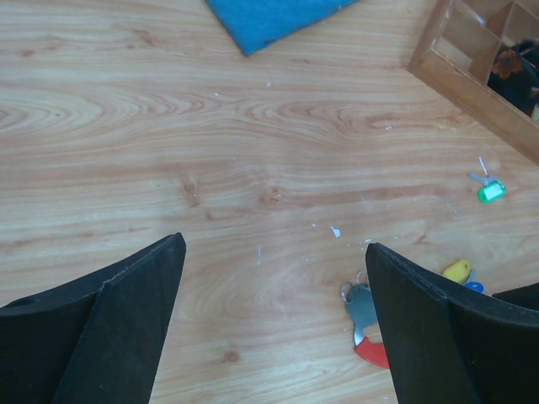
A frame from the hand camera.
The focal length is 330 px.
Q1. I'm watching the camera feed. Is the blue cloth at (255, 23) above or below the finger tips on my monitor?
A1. Above.

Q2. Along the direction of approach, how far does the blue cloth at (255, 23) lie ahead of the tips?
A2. Approximately 32.5 centimeters.

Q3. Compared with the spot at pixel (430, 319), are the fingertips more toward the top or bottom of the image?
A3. Top.

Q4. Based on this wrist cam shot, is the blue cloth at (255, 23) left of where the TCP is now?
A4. yep

